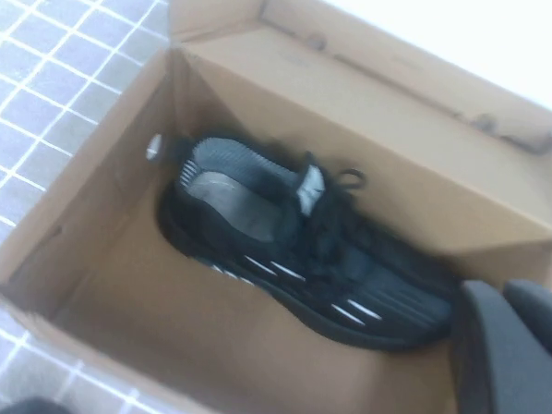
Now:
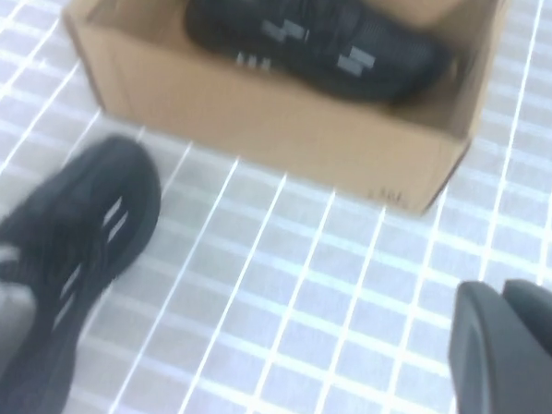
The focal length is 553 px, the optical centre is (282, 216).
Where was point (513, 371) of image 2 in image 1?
on the gripper
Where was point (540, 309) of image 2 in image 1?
on the gripper
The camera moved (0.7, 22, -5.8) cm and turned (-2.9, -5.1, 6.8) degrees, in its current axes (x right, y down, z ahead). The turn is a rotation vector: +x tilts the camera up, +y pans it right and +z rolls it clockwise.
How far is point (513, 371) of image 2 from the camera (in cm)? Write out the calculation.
Match in image 1: it moves with the camera, so can't triangulate
Depth by eye ≈ 8.2 cm
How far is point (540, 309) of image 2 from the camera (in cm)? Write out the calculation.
Match in image 1: it moves with the camera, so can't triangulate
Depth by eye ≈ 10.3 cm
